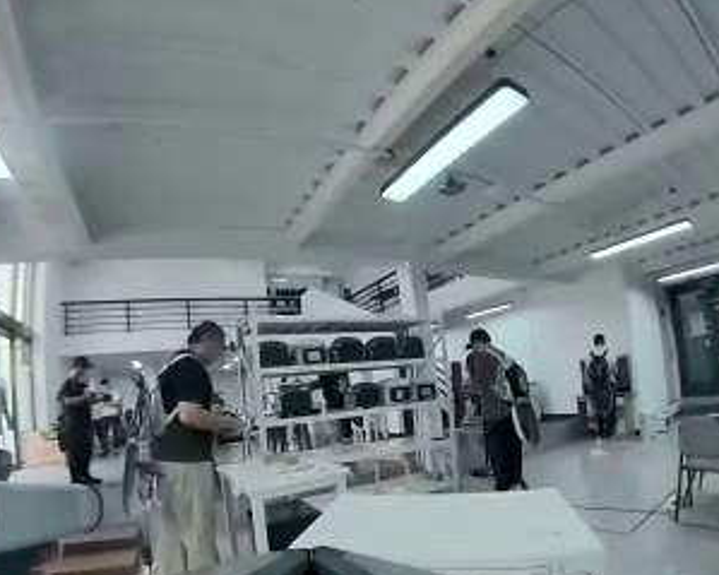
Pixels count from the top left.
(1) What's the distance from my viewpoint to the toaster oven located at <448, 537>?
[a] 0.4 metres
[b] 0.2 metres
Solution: a
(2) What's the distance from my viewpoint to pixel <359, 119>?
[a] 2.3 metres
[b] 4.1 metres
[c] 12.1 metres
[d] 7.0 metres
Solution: a
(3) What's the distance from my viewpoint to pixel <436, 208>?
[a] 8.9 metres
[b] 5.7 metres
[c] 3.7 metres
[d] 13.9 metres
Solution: c
